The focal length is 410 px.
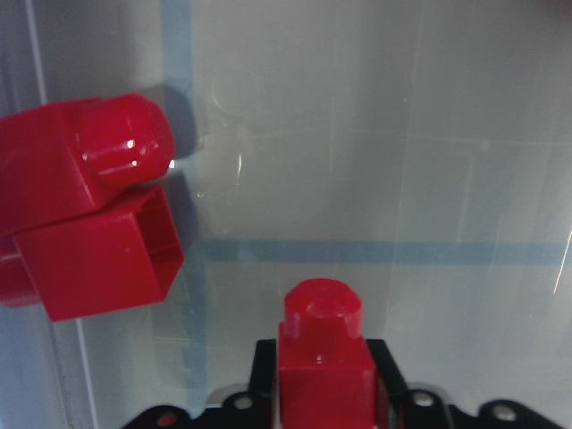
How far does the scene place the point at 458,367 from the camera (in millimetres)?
190

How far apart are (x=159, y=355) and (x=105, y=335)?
2.4cm

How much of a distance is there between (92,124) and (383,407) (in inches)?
4.73

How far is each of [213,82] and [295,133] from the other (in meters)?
0.03

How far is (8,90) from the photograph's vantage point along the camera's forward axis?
141mm

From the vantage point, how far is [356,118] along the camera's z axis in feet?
0.50

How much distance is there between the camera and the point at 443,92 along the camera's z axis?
5.91 inches

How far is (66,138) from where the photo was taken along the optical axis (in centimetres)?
11.3

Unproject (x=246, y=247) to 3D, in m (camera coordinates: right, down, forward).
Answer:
(-0.017, 0.012, 0.166)

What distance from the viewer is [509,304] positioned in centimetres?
18.0

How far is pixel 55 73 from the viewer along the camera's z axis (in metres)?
0.14

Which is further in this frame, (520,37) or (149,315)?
(149,315)

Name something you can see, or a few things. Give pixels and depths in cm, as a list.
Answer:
- block (321, 358): 13.7 cm

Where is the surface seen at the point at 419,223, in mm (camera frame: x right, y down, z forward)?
(53, 3, 166)

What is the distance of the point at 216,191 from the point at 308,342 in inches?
2.55

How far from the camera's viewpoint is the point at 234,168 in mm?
155

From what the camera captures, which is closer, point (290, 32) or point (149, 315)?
point (290, 32)

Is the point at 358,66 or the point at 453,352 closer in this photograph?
the point at 358,66
